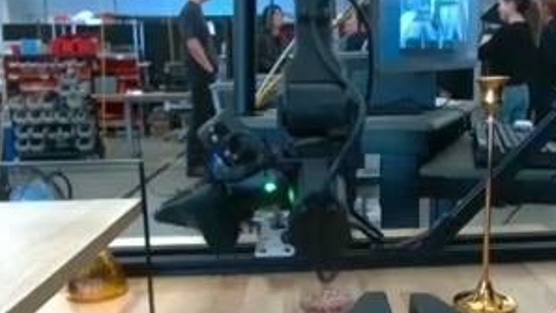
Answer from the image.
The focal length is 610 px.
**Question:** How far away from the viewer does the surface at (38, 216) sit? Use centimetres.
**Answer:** 49.9 cm

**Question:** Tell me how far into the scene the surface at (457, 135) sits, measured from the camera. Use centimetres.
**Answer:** 120.5 cm

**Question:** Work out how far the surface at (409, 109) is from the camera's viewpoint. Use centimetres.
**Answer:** 122.3 cm

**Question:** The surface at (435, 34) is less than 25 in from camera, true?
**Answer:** No

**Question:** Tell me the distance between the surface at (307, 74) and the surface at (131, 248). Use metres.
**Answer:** 0.415 m

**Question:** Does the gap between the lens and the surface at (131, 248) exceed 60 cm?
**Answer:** Yes

